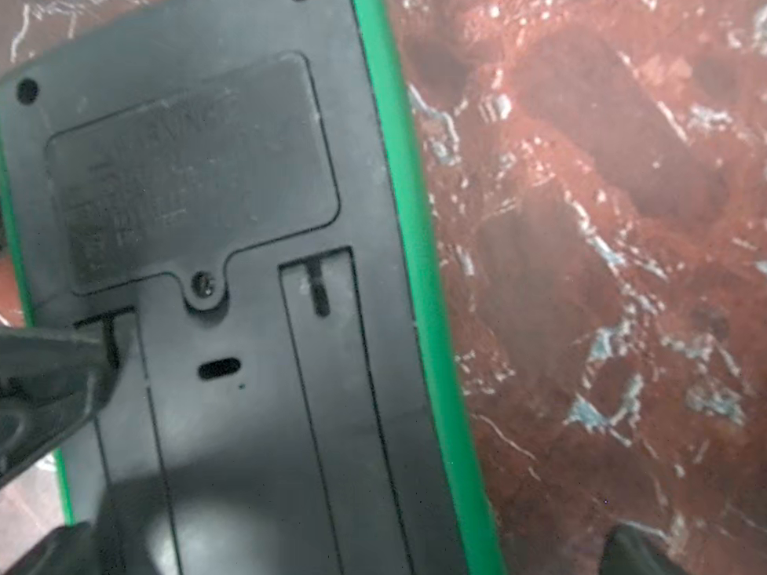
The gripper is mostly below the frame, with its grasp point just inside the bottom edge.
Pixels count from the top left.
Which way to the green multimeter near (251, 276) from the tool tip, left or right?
Left.
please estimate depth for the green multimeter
3.8 inches.
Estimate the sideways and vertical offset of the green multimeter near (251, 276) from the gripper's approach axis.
Left: 0.7 inches, then up: 1.6 inches.
